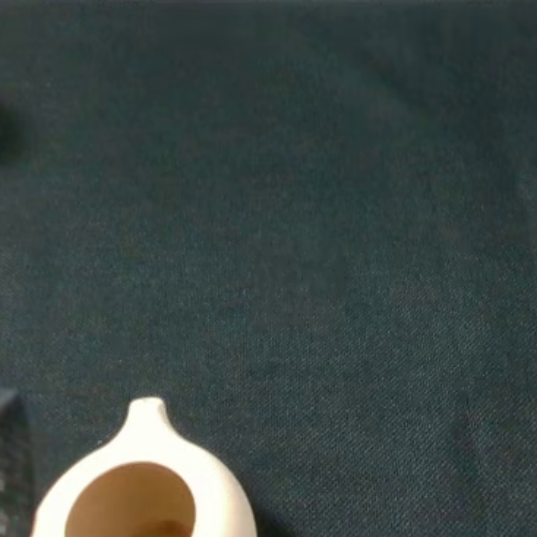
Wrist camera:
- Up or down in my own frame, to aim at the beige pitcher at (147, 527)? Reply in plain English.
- Shift down, then it points at the beige pitcher at (147, 527).
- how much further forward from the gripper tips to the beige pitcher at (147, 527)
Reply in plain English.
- Something like 19.0 cm.
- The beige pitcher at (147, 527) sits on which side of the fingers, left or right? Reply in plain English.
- Hmm, left.
